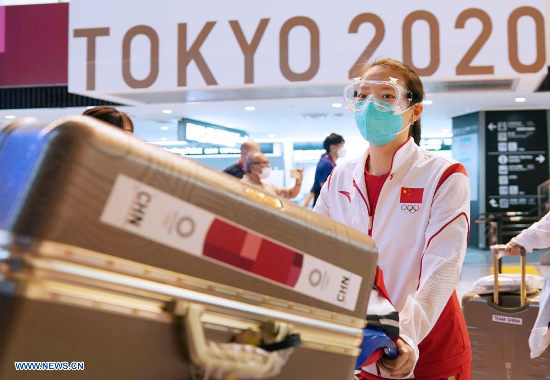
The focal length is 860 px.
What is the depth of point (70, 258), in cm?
119.5
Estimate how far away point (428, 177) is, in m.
2.057
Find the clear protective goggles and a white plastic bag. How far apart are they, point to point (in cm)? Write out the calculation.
Clear protective goggles: at (377, 95), depth ≈ 213.4 cm
White plastic bag: at (508, 284), depth ≈ 387.0 cm
Offset across the image ≈ 103.0 cm
Depth offset = 387.0 − 213.4 = 173.6 cm
Distance = √(offset across the image² + depth offset²) = √(103.0² + 173.6²) = 201.9 cm
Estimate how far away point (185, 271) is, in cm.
126.2
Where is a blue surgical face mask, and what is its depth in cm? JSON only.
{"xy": [379, 124], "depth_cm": 214.7}
